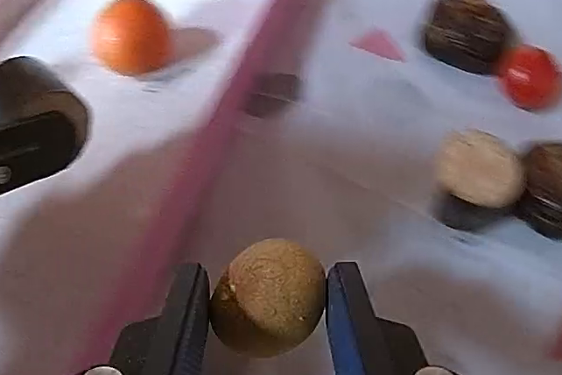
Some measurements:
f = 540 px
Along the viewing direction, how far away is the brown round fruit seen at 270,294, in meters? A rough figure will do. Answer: Approx. 0.11 meters
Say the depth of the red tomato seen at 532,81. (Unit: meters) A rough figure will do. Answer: Approx. 0.22 meters
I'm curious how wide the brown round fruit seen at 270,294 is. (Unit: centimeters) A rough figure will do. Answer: Approx. 2 centimeters
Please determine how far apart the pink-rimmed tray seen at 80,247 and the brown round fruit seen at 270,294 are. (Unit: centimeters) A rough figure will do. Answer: Approx. 11 centimeters
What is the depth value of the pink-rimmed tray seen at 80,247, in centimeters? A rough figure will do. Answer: Approx. 20 centimeters
